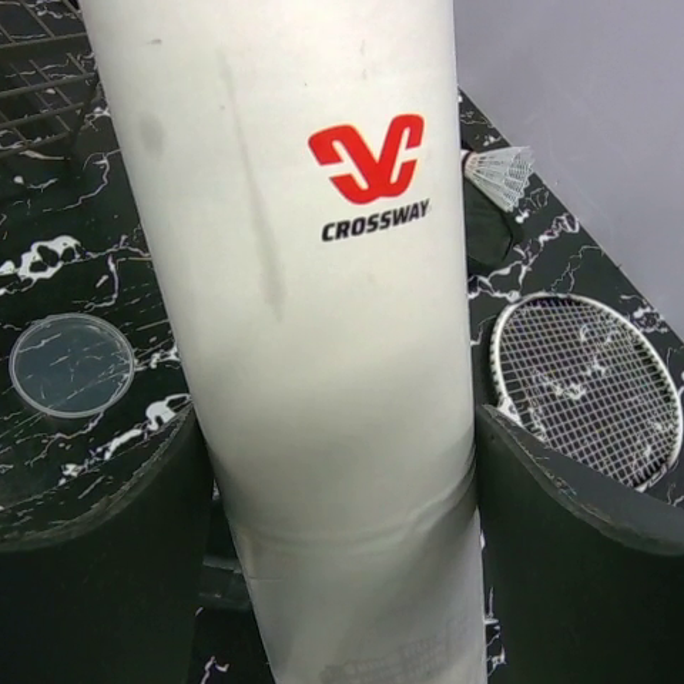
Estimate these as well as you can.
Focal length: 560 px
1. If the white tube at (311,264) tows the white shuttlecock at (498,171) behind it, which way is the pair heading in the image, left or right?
Left
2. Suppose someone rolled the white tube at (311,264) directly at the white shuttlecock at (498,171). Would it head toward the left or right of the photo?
Right
